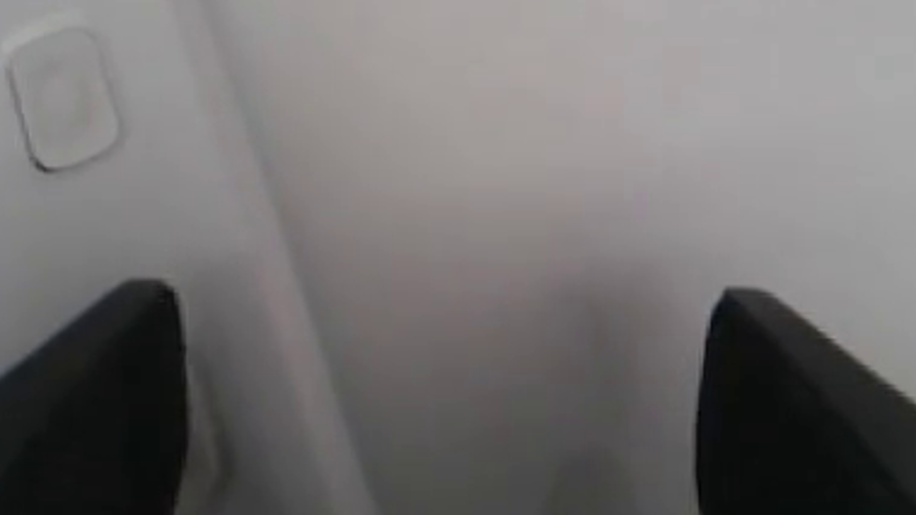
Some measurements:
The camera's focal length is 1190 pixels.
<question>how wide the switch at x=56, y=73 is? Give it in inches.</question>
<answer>0.4 in</answer>
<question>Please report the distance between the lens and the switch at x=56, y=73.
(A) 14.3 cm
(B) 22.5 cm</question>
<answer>A</answer>
